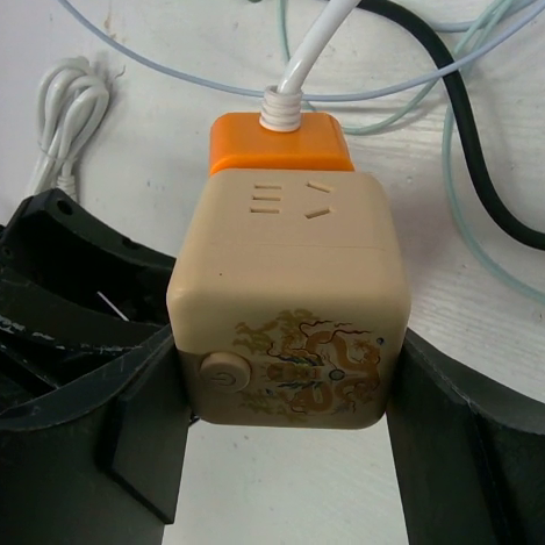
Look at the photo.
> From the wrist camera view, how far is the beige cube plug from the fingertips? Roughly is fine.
2 inches.
